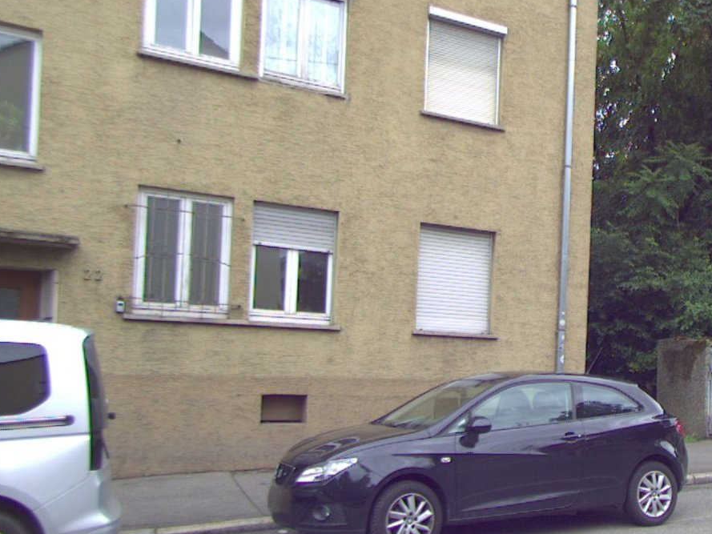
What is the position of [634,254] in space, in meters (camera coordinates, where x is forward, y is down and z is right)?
(14.91, -0.27, 5.45)

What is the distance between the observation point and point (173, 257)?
978cm

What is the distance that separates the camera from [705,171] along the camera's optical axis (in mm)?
16669

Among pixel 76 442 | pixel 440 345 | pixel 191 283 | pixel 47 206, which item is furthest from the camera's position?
pixel 440 345

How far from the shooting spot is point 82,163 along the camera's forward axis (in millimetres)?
9474

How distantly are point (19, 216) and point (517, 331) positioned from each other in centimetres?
622

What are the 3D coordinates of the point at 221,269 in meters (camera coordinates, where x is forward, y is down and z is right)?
(9.93, 0.04, -1.54)

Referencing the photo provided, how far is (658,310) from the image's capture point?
15.1 meters

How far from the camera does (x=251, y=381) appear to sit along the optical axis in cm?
990

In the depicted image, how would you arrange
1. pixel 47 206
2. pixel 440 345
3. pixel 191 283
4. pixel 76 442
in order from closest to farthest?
pixel 76 442, pixel 47 206, pixel 191 283, pixel 440 345

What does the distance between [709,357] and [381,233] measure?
255 inches

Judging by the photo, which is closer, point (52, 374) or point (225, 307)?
point (52, 374)

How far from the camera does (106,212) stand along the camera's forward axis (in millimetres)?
9546

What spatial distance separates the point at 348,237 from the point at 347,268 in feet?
1.29

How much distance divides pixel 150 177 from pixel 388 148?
2.93 m

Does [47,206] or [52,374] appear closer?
[52,374]

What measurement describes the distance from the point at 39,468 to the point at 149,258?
4663 millimetres

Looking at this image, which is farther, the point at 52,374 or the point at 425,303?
the point at 425,303

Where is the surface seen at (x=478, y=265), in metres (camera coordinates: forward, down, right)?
(11.15, -0.03, 1.74)

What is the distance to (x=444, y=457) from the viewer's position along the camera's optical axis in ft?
20.7

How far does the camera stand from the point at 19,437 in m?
5.36

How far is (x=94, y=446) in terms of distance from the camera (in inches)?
213

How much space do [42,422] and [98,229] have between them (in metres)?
4.35
